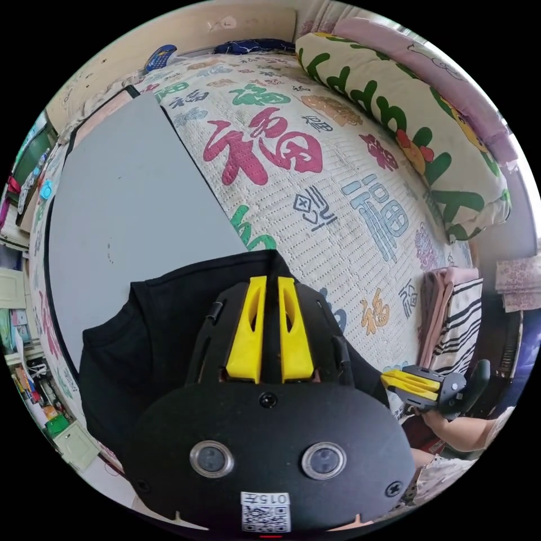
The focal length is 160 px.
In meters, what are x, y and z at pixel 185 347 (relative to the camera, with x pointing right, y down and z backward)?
(-0.143, 0.119, -0.221)

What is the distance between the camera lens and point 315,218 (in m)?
0.298

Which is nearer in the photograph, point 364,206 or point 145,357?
point 145,357

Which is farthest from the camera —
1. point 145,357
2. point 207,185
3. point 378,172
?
point 378,172

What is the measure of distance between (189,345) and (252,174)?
0.337m

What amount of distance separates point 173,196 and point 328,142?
0.427m

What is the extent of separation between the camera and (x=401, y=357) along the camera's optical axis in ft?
1.028

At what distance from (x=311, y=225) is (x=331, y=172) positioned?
0.553 ft

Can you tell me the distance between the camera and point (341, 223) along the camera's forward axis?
1.011 ft

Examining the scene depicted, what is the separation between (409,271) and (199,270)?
498 mm

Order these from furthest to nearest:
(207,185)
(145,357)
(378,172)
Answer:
(378,172), (207,185), (145,357)

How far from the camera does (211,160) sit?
27.2 cm

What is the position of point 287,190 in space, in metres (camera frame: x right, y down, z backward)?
(0.029, -0.173, -0.292)

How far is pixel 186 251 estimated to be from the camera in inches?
9.61

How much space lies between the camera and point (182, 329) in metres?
0.223

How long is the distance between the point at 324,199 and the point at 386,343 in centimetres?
36.8

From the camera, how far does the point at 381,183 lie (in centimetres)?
35.2

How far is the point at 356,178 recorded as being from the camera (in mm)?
334

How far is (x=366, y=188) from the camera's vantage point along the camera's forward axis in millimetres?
336

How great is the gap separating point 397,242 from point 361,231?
0.131 m

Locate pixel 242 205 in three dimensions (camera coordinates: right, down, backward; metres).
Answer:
(-0.056, -0.128, -0.272)

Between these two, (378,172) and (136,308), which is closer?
(136,308)

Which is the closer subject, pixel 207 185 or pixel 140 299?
pixel 140 299
